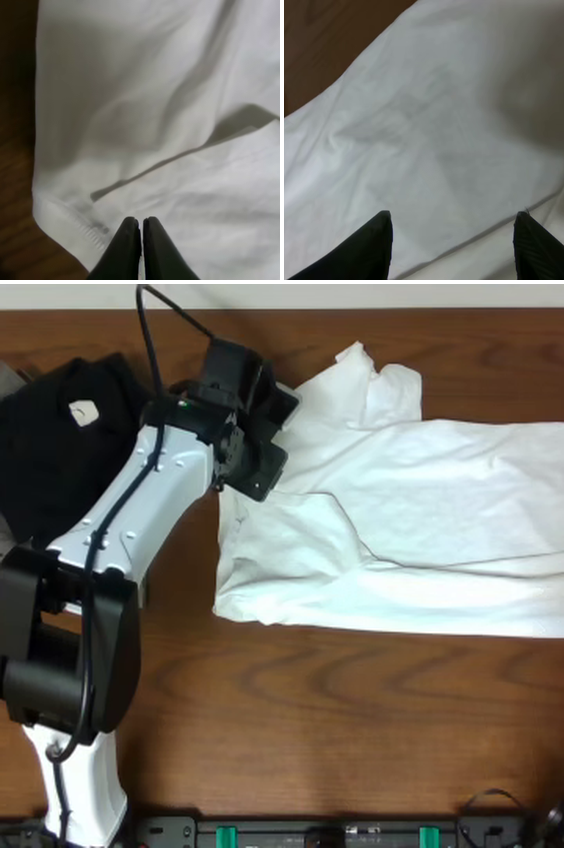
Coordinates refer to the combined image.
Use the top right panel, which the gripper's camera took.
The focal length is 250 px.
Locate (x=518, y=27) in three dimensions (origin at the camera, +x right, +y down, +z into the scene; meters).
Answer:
(0.064, -0.076, 0.162)

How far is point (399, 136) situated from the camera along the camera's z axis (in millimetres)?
222

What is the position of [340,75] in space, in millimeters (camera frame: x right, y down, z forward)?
(-87, -69, 278)

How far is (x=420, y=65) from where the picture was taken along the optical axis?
0.695 ft

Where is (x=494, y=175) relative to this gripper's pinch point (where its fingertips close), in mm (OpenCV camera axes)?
(37, -10, 73)

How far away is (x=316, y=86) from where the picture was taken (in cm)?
30.4

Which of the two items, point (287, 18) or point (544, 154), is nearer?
point (544, 154)

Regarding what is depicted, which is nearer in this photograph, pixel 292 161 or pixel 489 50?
pixel 489 50

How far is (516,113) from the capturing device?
6.33 inches

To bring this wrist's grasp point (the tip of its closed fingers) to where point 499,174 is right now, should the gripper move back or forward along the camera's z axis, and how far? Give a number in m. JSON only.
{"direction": "forward", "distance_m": 0.072}

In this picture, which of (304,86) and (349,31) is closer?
(349,31)

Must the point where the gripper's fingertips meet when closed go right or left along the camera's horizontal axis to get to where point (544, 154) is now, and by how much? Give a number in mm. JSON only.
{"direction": "right", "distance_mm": 63}

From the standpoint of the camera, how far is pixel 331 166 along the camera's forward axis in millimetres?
278

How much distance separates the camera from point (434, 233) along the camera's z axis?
195 mm

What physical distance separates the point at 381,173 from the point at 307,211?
0.413 ft

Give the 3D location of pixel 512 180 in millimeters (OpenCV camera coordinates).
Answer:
(59, 26, 160)

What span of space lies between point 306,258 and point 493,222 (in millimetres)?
235

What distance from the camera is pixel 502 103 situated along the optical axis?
167 millimetres

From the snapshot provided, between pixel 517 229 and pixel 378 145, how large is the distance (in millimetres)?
170

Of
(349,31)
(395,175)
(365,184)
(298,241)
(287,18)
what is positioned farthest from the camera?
(287,18)

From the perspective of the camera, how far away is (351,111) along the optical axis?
26.2 centimetres

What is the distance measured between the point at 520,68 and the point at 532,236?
122 millimetres

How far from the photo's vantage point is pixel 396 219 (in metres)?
0.220

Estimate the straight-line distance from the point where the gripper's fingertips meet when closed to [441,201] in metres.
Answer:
0.099

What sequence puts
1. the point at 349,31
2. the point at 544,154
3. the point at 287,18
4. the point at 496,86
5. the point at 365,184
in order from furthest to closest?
the point at 287,18, the point at 349,31, the point at 365,184, the point at 496,86, the point at 544,154

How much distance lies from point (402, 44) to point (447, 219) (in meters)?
0.153

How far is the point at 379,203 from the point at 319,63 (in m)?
0.179
